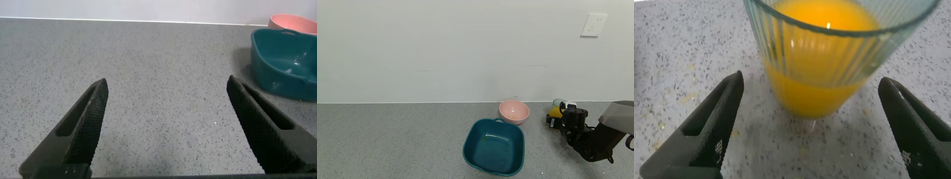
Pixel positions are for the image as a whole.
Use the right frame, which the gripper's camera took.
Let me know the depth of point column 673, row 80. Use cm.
I'd estimate 16.8 cm.
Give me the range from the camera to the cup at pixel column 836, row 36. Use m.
The depth is 0.058 m.
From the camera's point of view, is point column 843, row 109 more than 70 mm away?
Yes
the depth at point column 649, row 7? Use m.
Maybe 0.208 m.
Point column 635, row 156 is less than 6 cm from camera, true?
No
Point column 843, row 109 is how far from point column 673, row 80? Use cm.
Close to 15.4 cm.
